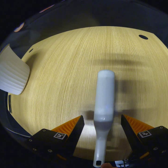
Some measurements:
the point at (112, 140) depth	4.5 inches.
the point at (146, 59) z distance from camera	6.2 inches.
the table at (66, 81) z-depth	8.0 inches.
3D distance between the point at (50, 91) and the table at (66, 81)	2.5 inches.
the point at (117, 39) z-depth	8.7 inches.
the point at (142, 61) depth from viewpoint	6.3 inches.
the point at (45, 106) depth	7.8 inches.
